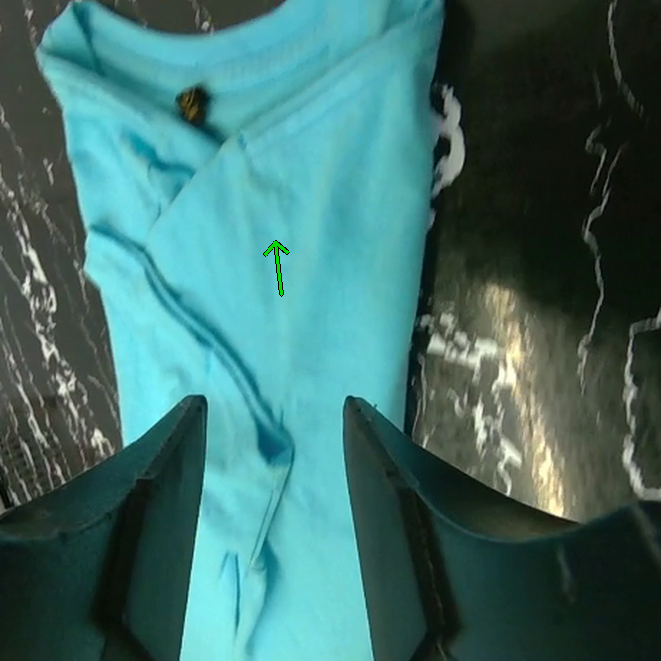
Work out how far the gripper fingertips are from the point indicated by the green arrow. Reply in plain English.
Around 8.5 cm, I'd say.

